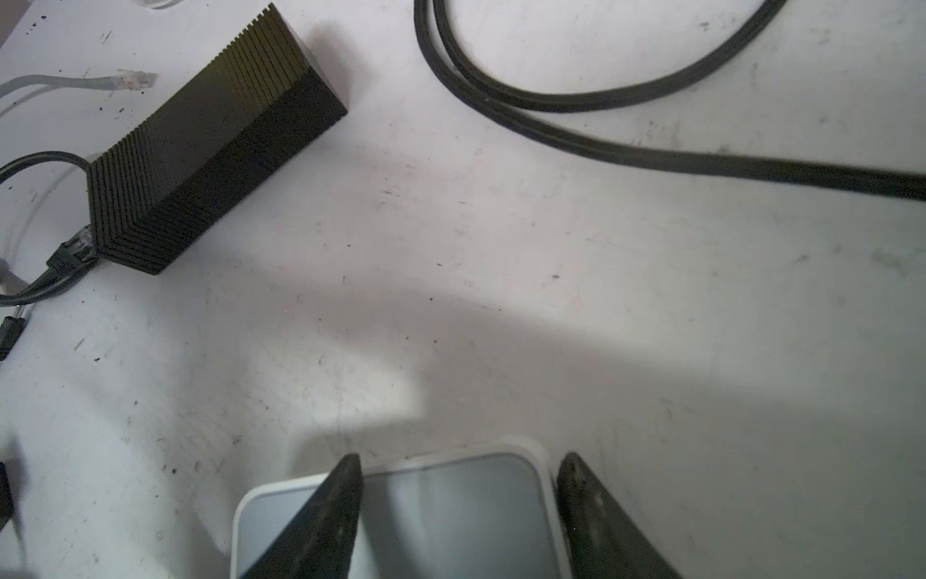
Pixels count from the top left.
**Question:** Would pushing the switch located at <451, 516> to the right, as seen from the camera, move it toward the ribbed black power brick located at <210, 145>?
**Answer:** No.

**Question:** To decrease the gap between the switch located at <451, 516> and the ribbed black power brick located at <210, 145> by moving only the switch located at <451, 516>, do I sweep it left or right in the image?
**Answer:** Left.

